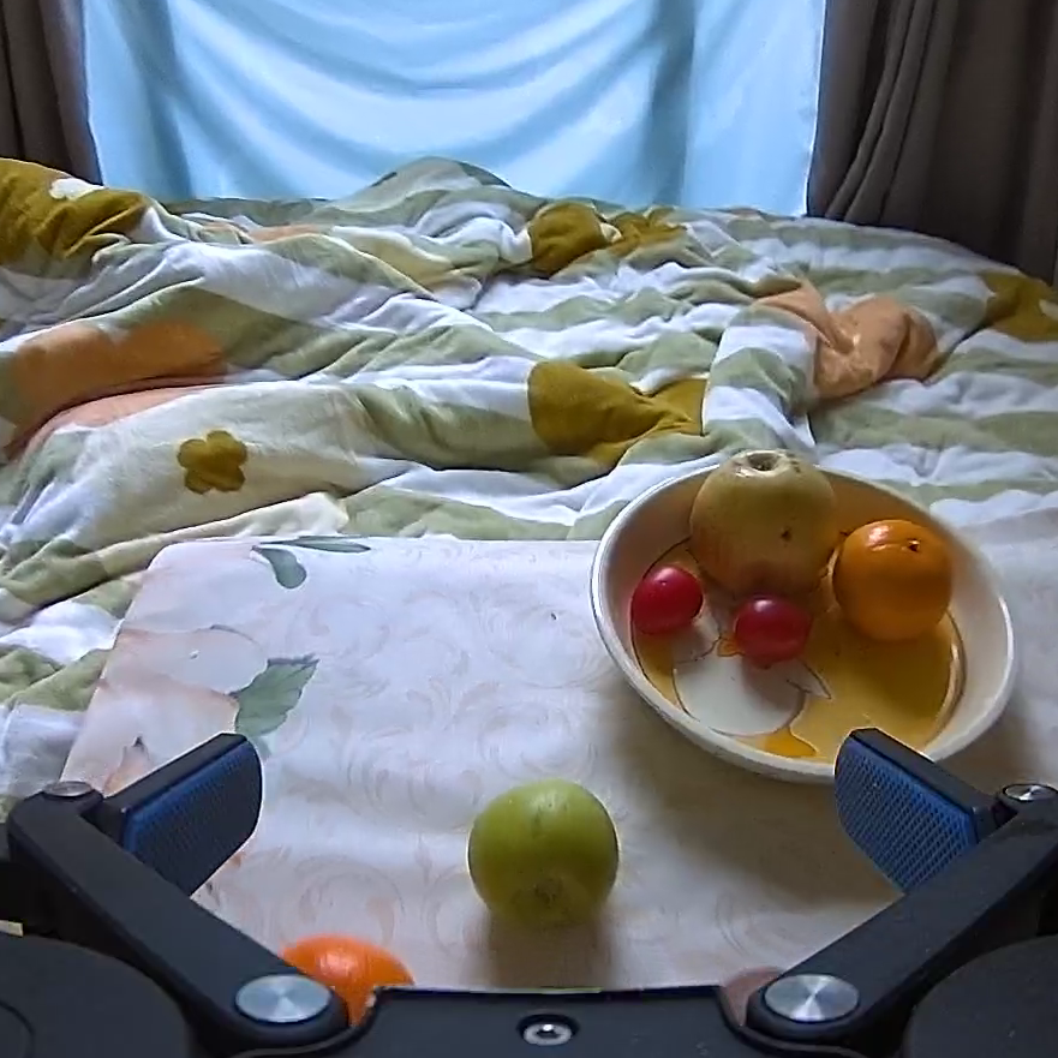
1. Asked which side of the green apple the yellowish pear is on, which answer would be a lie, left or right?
left
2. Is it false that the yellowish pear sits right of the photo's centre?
no
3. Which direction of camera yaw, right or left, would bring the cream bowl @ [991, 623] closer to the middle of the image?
right
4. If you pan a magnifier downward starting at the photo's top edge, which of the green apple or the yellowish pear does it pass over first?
the yellowish pear
